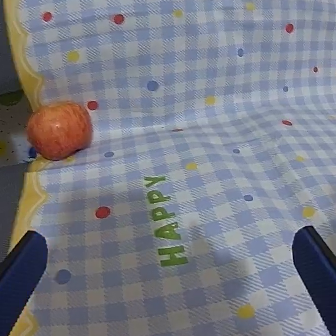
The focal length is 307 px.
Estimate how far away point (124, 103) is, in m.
0.408
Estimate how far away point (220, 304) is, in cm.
21.0
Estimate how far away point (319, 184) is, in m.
0.298
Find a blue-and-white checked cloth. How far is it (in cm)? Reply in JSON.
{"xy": [195, 73], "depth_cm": 40.4}
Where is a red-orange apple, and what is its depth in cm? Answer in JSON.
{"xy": [60, 130], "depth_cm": 34.0}
